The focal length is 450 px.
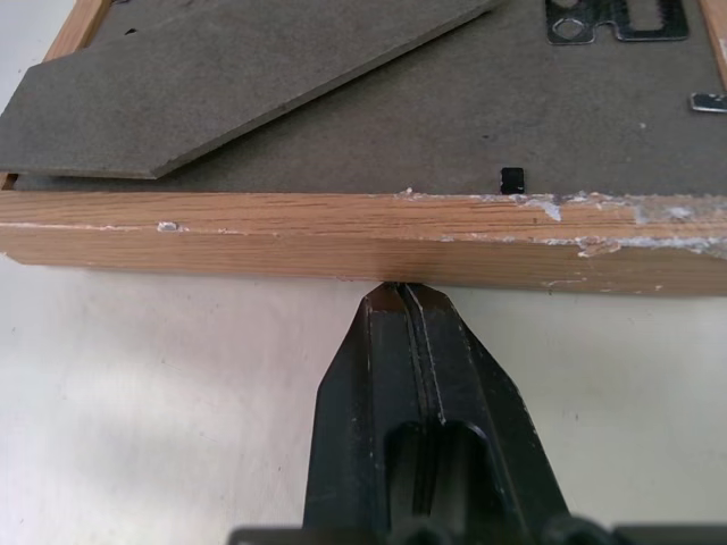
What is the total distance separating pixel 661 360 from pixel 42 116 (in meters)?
0.15

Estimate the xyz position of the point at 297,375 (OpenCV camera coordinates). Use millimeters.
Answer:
(-16, 24, 105)

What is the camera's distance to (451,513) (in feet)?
0.20

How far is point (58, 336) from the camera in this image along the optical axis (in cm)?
11.9

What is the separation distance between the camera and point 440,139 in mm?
98

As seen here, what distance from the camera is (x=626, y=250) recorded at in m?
0.07

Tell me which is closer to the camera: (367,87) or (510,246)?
(510,246)

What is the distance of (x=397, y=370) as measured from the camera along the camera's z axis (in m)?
0.06

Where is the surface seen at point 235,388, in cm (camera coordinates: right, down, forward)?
(-3.0, 2.7, 10.7)

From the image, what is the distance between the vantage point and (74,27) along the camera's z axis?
0.458 ft

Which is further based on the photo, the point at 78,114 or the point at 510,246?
the point at 78,114

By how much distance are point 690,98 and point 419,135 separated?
0.06 m

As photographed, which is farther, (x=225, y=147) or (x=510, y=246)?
(x=225, y=147)

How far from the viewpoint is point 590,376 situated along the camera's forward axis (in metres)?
0.09

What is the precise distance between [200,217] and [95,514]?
7.2 centimetres

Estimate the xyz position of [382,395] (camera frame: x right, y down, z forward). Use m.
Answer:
(0.003, 0.016, 0.061)

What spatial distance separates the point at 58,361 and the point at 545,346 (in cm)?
12.2

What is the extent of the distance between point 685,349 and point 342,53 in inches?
3.93

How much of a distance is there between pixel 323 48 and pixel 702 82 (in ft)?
0.27

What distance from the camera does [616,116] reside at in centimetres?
9.4

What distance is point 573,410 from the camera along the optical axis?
0.09m
